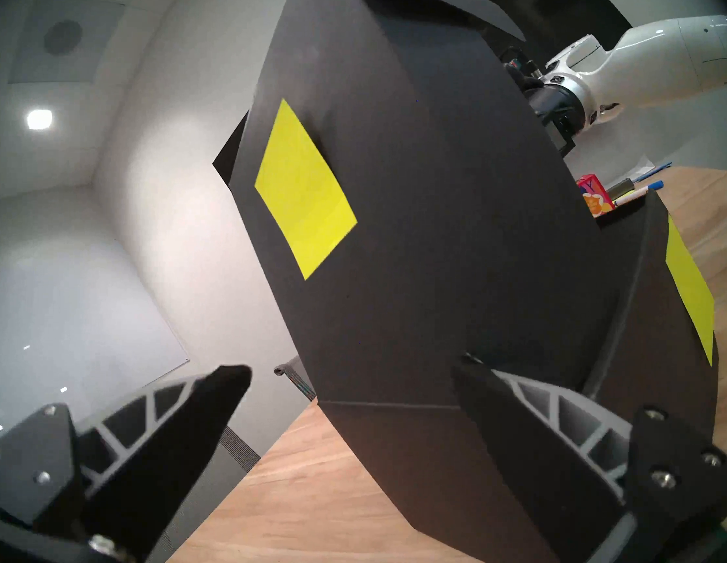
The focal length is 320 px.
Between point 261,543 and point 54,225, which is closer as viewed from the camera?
point 261,543

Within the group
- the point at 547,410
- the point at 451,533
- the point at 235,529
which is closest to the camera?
the point at 547,410

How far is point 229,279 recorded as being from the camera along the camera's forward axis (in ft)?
6.296

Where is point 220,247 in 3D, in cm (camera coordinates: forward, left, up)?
(187.3, 86.8, 20.7)

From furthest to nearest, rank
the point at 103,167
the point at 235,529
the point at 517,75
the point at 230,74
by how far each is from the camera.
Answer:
the point at 103,167
the point at 230,74
the point at 235,529
the point at 517,75

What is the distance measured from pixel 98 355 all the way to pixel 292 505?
2234 millimetres

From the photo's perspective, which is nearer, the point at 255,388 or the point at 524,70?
the point at 524,70

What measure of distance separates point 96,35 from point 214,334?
80.93 inches

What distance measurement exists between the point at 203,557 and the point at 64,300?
7.721 ft

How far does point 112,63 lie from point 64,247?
1.371 metres

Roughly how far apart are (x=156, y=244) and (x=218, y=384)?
2.548 metres

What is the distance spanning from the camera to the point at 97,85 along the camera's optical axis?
5.554 ft

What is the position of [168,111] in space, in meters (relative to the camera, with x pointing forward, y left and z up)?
(1.761, 1.200, 1.053)

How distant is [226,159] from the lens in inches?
58.95

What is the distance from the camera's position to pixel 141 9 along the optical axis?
1445 millimetres

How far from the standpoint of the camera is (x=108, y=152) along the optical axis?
2.150 meters

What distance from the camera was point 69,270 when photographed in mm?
1975

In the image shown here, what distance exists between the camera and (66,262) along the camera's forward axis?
6.477 ft

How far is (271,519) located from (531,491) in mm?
499

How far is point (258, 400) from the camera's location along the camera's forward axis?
215.1cm

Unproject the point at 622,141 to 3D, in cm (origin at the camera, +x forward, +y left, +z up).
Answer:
(93.4, -87.6, 47.3)

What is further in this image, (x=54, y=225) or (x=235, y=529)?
(x=54, y=225)

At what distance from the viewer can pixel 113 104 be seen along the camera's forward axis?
6.297ft
